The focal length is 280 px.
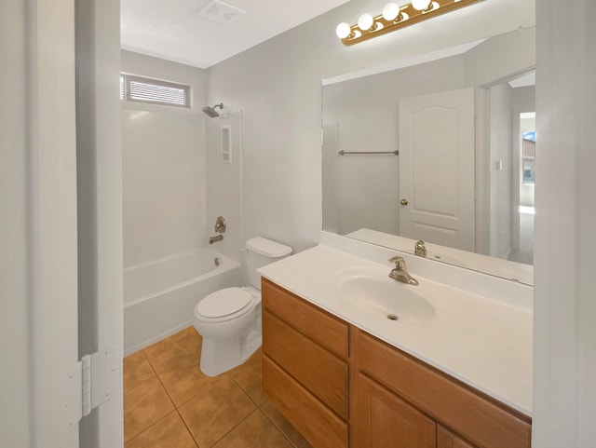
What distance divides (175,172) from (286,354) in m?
2.29

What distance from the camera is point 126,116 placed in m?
2.53

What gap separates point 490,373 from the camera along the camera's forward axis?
803mm

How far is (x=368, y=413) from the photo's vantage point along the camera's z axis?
1064 millimetres

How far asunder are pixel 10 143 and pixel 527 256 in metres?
1.57

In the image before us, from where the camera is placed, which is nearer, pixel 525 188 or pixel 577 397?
pixel 577 397

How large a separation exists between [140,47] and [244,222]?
5.71ft

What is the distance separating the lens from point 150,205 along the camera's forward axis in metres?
2.77

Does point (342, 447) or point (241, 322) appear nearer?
point (342, 447)

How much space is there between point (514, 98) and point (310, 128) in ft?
3.65

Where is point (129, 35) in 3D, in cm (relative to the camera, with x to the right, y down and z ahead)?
(-130, -146, 217)

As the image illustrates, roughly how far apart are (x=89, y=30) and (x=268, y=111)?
6.21ft

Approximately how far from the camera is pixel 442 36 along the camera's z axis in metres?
1.34

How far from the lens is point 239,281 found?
2756mm

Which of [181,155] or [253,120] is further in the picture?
[181,155]

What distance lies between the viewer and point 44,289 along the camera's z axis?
0.37 metres

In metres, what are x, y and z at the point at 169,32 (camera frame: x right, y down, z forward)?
(-0.96, -1.43, 2.09)

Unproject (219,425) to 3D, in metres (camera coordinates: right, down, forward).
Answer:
(-0.44, 1.12, 1.56)

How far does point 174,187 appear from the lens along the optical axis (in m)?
2.93

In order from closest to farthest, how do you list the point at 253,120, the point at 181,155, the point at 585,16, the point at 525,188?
1. the point at 585,16
2. the point at 525,188
3. the point at 253,120
4. the point at 181,155

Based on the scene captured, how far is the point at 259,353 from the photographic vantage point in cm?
217

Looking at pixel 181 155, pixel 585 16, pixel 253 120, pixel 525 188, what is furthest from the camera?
pixel 181 155

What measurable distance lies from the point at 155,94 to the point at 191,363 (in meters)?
2.49
